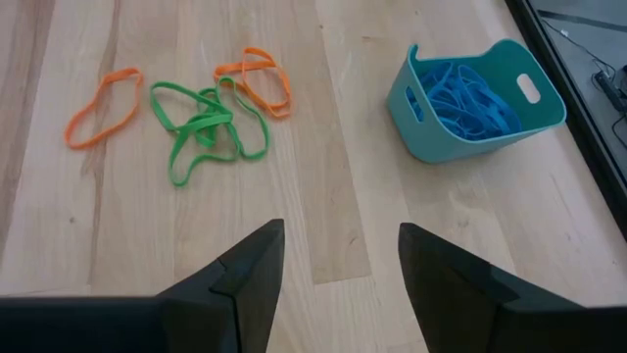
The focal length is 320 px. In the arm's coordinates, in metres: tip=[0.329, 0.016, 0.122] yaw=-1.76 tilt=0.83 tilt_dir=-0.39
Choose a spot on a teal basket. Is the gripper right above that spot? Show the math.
Teal basket: at (475, 102)
Where the gripper would land: (289, 283)
Error right in the picture ≈ 0.168 m
Error up in the picture ≈ 0.167 m
Picture right, in the arm's axes = (cos(yaw), sin(yaw)) = (cos(-1.76), sin(-1.76)) = (-0.188, -0.982)
Picture up, in the arm's axes = (-sin(yaw), cos(yaw)) = (0.982, -0.188)
Move = error right × picture right + error up × picture up = 0.168 × (-0.188, -0.982) + 0.167 × (0.982, -0.188) = (0.132, -0.196) m
Target = tip + move = (0.329, 0.016) + (0.132, -0.196) = (0.461, -0.180) m
Distance to move = √(0.132² + (-0.196)²) = 0.236 m
Lined up (within 0.02 m)? 0.236 ≥ 0.02, so no
